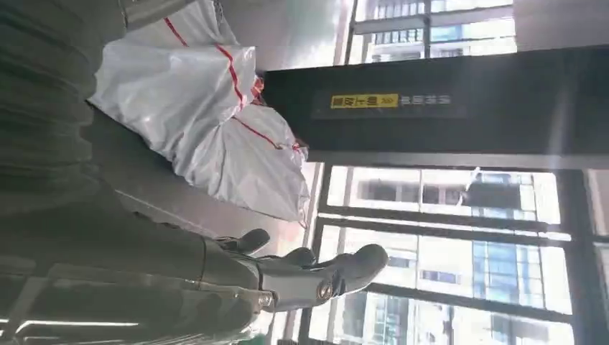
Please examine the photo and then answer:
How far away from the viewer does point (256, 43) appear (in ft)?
1.534

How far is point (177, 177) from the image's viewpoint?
326mm

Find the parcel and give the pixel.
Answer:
[207, 122]
